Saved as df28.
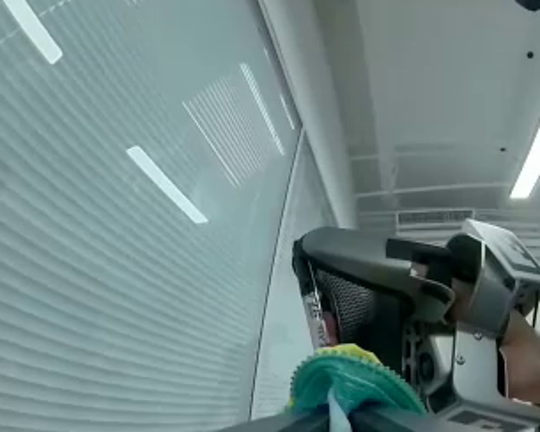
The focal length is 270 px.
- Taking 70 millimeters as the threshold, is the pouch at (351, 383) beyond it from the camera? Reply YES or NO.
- YES
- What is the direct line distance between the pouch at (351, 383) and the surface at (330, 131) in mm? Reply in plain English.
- Just about 2065 millimeters.
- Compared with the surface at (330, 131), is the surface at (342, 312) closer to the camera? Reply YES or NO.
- YES
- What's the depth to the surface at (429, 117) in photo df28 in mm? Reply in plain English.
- 2135 millimeters.
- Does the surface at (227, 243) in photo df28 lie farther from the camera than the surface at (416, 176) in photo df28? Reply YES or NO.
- NO
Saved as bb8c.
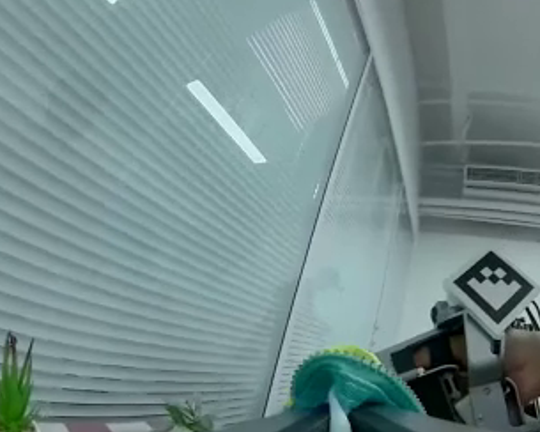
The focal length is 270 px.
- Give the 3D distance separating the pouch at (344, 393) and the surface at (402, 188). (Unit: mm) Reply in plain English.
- I'd say 2188 millimeters.
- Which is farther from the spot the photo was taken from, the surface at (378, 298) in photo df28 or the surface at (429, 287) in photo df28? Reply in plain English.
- the surface at (378, 298) in photo df28
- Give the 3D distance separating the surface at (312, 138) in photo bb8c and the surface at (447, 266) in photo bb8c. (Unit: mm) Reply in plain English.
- Estimated: 2480 millimeters.
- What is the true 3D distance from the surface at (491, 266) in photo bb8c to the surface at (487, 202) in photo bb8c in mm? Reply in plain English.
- That's roughly 2905 millimeters.
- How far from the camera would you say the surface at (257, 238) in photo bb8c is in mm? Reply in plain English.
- I'd estimate 657 millimeters.
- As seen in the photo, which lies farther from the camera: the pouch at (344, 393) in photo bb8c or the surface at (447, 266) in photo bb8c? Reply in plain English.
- It would be the surface at (447, 266) in photo bb8c.
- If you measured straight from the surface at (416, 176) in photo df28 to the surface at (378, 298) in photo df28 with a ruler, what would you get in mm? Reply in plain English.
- They're about 2886 millimeters apart.
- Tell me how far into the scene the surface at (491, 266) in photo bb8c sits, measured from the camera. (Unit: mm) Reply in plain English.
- Somewhere near 171 millimeters.
